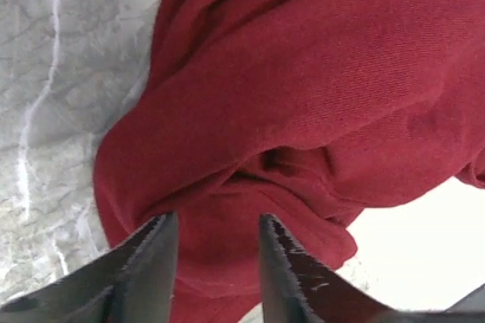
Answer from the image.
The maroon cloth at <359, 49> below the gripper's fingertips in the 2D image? no
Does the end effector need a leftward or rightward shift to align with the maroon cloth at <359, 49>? right
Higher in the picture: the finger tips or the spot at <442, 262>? the finger tips
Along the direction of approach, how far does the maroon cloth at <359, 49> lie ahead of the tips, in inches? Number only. 2.0
